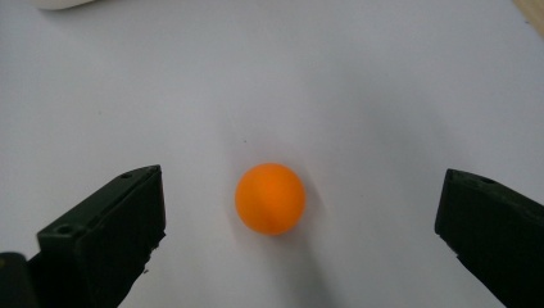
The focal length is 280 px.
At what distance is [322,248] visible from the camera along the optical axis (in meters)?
0.169

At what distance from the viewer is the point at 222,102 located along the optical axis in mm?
198

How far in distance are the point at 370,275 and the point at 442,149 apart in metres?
0.098

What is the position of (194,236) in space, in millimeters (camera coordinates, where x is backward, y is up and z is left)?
(-171, -51, 47)

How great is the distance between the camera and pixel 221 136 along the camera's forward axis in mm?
190

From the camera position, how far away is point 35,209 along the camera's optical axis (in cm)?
17.4

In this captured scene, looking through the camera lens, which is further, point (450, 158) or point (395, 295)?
point (450, 158)

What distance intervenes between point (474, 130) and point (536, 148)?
1.66 inches

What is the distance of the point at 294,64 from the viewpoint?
0.207 metres

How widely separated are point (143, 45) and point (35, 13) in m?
0.092

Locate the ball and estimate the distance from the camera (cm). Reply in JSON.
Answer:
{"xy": [270, 198], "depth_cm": 14.2}

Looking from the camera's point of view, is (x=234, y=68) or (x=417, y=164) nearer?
(x=417, y=164)

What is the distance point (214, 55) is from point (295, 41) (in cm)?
6.2

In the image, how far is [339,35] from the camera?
215 millimetres

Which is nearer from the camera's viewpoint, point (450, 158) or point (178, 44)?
point (450, 158)

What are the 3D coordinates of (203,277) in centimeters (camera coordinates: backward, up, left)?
(-16.4, -7.3, 4.0)

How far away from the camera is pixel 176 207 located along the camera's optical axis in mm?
176

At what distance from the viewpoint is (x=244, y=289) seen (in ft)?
0.531
